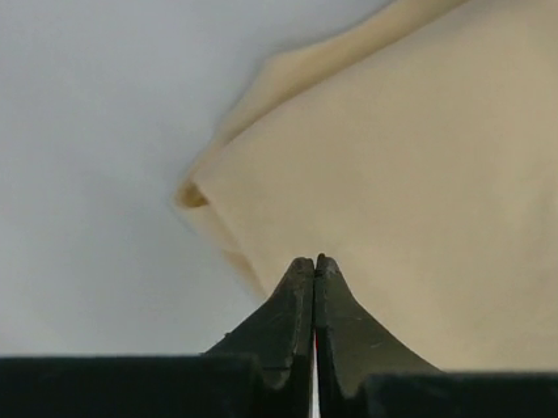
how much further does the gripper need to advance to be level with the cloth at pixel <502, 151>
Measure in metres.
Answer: Approximately 0.081 m.
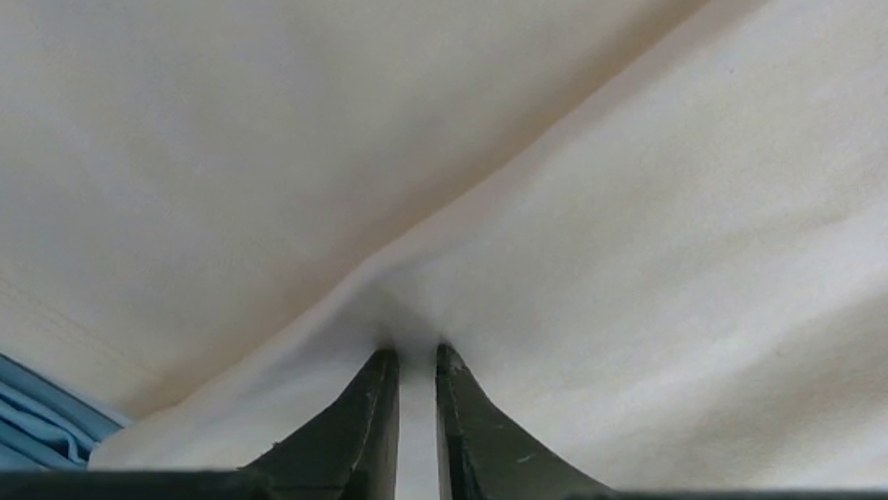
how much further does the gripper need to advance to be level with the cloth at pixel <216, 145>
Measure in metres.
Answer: Approximately 0.013 m.
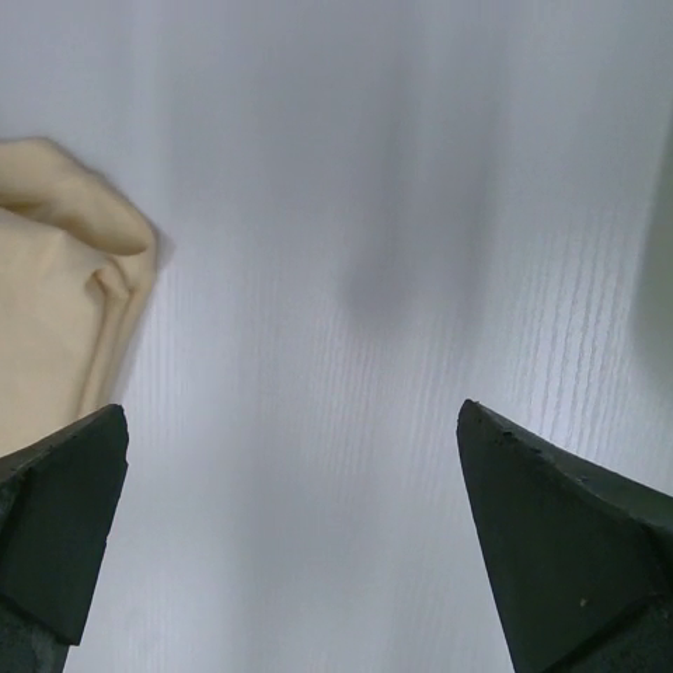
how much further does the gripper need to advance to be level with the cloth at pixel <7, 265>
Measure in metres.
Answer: Approximately 0.155 m.
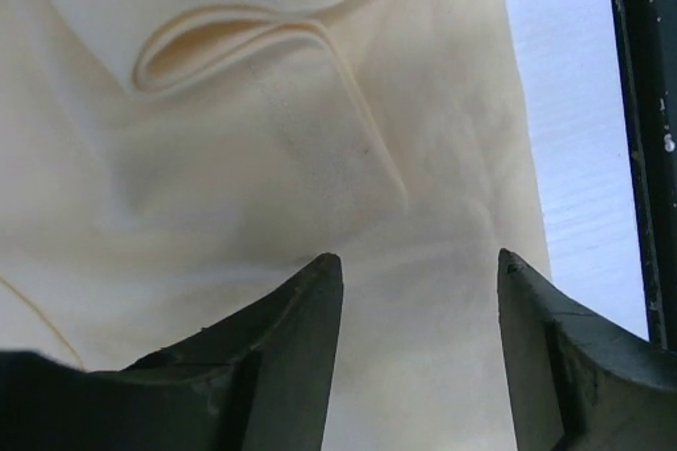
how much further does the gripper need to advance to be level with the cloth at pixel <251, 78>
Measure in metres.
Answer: Approximately 0.035 m.
